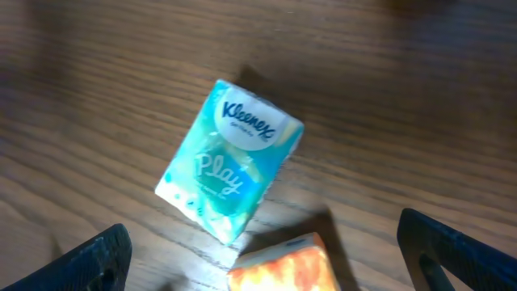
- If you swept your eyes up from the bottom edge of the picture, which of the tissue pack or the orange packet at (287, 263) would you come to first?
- The orange packet.
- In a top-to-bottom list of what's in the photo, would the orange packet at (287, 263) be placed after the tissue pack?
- Yes.
